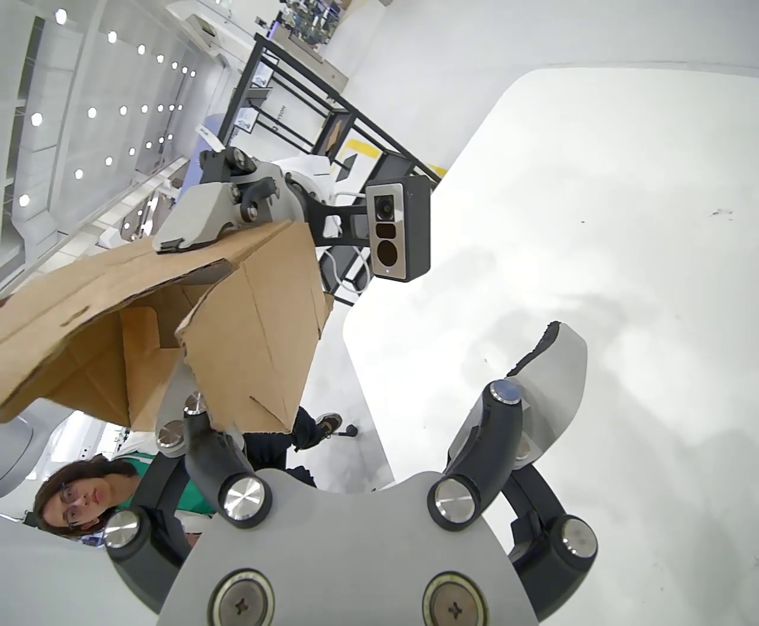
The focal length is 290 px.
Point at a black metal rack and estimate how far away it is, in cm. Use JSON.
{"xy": [407, 166], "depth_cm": 120.3}
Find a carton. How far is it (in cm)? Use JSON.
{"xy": [214, 316], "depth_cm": 8.9}
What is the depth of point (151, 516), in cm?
7.0
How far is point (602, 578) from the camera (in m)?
0.201
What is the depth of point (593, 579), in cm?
20.6
